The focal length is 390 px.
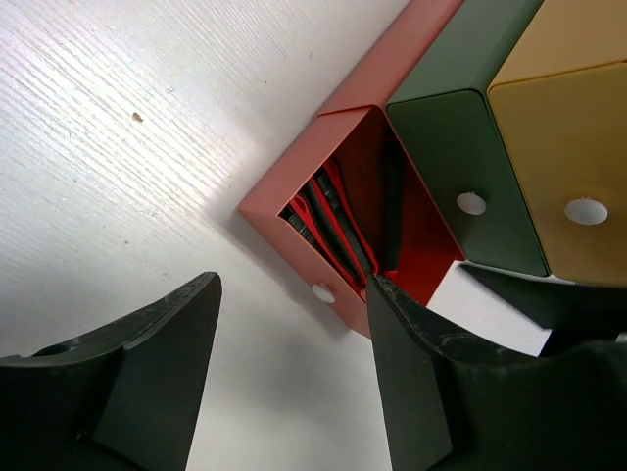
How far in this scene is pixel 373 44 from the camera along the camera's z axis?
36.1 cm

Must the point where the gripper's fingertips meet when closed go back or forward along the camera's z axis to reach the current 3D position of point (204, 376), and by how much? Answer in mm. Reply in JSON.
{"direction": "back", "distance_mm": 23}

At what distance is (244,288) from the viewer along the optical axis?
1.002ft

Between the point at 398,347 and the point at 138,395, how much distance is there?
0.062m

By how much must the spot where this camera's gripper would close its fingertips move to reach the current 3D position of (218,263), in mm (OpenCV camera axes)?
(-60, 1, 139)

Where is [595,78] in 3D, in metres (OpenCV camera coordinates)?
(0.131, -0.072, 0.172)

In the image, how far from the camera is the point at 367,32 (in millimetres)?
355

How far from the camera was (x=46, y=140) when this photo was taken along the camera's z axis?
214mm

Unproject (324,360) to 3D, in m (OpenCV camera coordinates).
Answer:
(0.018, 0.117, 0.371)

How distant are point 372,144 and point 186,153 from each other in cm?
17.4

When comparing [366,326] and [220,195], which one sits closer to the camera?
[220,195]

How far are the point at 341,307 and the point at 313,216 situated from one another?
0.086 meters

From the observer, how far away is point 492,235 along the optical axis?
309mm

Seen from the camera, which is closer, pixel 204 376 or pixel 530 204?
pixel 204 376

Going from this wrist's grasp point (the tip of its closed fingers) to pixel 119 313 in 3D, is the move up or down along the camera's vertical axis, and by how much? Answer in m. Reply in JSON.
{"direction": "down", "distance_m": 0.032}

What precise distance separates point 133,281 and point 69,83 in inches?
4.85

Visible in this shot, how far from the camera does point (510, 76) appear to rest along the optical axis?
20.1 centimetres

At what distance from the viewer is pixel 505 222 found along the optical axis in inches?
11.26

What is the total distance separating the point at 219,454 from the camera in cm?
31.0

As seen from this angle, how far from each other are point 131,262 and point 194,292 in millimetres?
154

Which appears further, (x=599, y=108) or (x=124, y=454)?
(x=599, y=108)

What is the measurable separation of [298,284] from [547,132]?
215mm

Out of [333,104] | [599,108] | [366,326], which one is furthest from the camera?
[366,326]

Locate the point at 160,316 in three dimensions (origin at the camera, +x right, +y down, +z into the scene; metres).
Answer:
(-0.037, 0.020, 0.098)

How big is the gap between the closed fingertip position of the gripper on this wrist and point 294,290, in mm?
190

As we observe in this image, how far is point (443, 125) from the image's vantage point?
24.7cm

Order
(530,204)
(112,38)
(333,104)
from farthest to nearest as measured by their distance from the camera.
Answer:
(333,104) > (530,204) > (112,38)
